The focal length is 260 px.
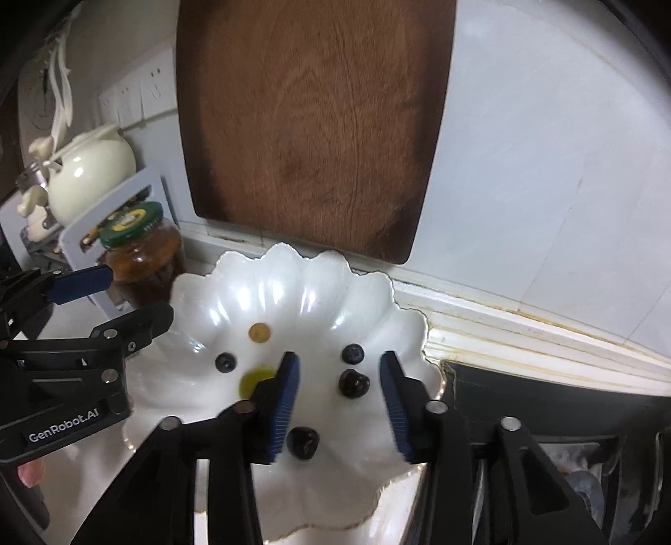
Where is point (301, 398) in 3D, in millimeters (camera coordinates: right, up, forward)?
(-36, -107, 234)

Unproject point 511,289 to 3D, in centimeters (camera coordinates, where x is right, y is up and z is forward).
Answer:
(19.9, -0.2, 25.3)

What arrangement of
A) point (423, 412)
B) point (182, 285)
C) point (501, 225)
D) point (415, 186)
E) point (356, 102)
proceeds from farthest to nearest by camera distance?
point (182, 285) → point (501, 225) → point (415, 186) → point (356, 102) → point (423, 412)

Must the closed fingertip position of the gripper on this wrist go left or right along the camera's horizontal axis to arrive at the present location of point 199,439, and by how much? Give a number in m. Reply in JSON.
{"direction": "left", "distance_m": 0.046}

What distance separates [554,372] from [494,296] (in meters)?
0.16

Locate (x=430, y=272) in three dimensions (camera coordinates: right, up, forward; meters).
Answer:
(0.103, 0.018, 0.280)

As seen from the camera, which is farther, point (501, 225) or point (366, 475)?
point (501, 225)

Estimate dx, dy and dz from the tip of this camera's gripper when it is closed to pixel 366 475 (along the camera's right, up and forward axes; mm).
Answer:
(20, -106, 29)

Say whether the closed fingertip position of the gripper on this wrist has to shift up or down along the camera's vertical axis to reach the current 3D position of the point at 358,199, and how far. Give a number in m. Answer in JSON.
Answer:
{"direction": "up", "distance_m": 0.112}

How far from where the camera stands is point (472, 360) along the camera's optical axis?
0.27m

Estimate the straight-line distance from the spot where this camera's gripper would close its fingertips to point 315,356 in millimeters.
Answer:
146

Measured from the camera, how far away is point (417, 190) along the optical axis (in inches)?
7.40

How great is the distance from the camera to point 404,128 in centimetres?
15.9

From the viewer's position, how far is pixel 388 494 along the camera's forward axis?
0.562 ft

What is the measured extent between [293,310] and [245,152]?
18.3cm

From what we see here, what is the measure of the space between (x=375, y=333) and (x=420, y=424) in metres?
0.20

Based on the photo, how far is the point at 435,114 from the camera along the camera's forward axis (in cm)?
14.3

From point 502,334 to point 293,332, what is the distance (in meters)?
0.26

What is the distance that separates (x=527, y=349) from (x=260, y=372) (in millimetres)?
340

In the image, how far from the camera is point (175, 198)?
32.8 centimetres

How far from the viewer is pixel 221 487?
43 millimetres

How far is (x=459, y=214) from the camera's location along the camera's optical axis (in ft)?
0.73

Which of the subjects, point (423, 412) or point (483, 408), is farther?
point (483, 408)

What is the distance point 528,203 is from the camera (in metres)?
0.18

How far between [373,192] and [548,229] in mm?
182

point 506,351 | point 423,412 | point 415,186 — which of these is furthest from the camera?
point 506,351
